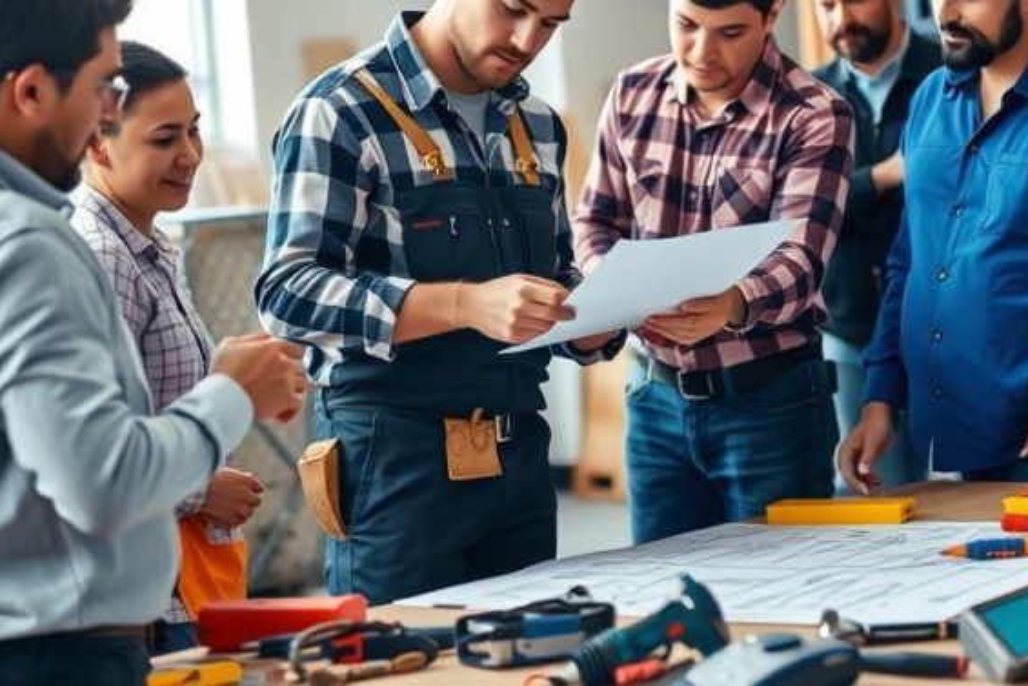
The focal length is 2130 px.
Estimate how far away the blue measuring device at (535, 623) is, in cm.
227.5
